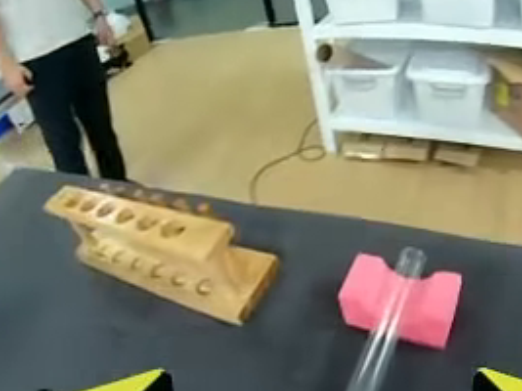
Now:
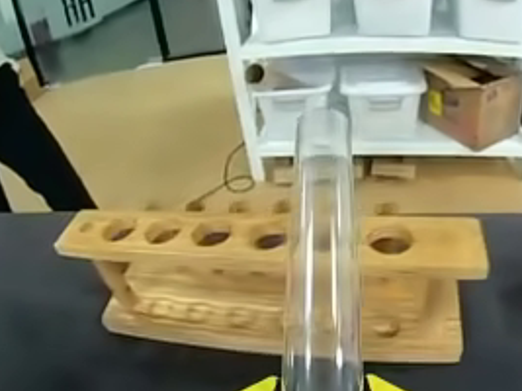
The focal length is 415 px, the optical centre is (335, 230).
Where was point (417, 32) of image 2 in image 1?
[479, 23]
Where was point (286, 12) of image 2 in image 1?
out of view
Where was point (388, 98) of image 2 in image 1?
[451, 86]
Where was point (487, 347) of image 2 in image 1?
[272, 324]
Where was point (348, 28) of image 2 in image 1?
[414, 15]
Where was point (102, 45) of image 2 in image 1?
[212, 6]
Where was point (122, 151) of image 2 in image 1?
[214, 110]
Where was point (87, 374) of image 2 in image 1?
[61, 286]
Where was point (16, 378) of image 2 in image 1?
[26, 283]
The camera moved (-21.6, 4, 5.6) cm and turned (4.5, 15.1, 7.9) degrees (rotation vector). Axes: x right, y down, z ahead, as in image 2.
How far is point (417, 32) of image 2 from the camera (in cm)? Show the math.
Same point in image 1: (479, 23)
Lens distortion: too large to triangulate
Depth ~ 124.0 cm
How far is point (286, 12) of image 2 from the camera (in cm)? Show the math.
Same point in image 1: out of view, so can't triangulate
Depth ~ 121.8 cm
